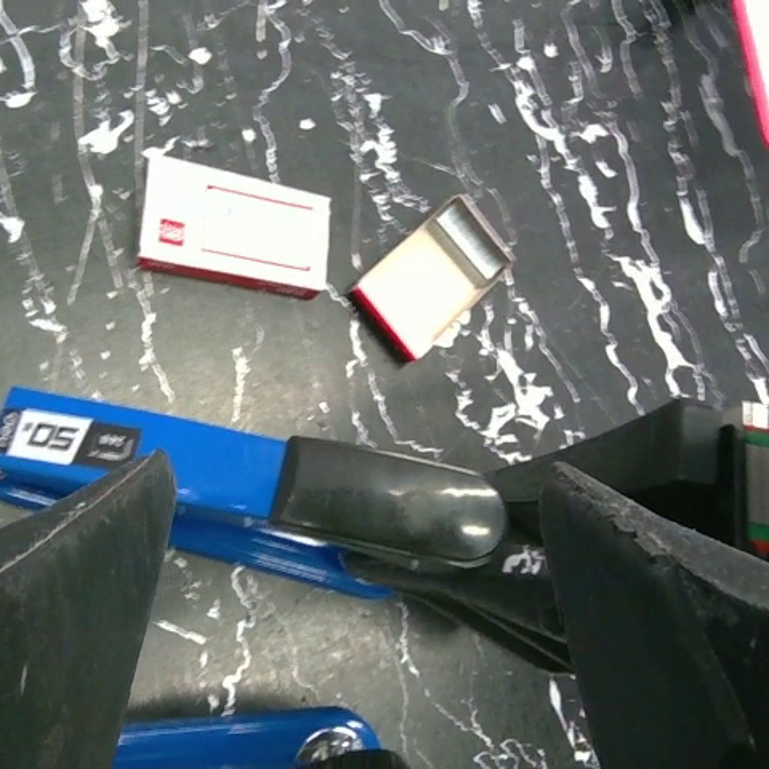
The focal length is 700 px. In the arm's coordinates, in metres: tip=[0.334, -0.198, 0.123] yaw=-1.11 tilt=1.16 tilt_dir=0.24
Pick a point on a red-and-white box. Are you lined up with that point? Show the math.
Red-and-white box: pixel (236, 228)
Going straight down, the gripper lands at: (293, 487)
Gap right in the picture ≈ -0.002 m
Gap up in the picture ≈ 0.099 m
Picture right, in the arm's axes = (cos(yaw), sin(yaw)) = (cos(-1.11), sin(-1.11)) = (0.445, -0.896)
Picture up, in the arm's axes = (-sin(yaw), cos(yaw)) = (0.896, 0.445)
Move = gap right × picture right + gap up × picture up = -0.002 × (0.445, -0.896) + 0.099 × (0.896, 0.445) = (0.088, 0.046) m
Target = tip + move = (0.334, -0.198) + (0.088, 0.046) = (0.422, -0.152) m
Distance to move = √(0.088² + 0.046²) = 0.099 m
Lined up (within 0.02 m)? 0.099 ≥ 0.02, so no
